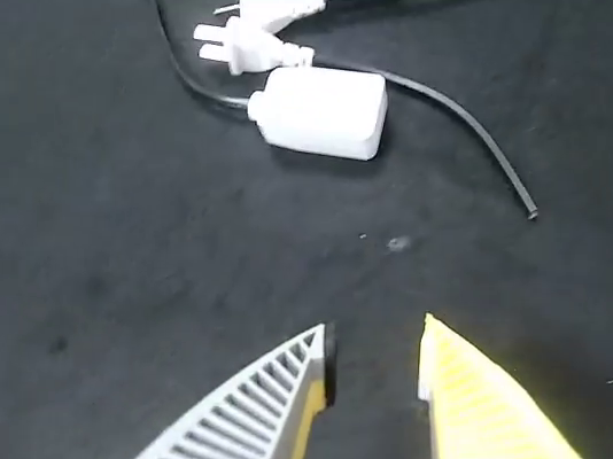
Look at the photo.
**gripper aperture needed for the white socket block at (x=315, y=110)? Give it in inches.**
About 1.3 inches.

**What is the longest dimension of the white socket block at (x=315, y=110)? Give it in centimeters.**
About 5.6 centimeters.

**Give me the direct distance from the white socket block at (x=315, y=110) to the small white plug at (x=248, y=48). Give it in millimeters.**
About 55 millimeters.

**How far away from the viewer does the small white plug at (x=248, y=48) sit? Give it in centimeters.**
About 23.4 centimeters.

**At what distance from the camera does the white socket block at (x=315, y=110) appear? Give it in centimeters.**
About 20.7 centimeters.

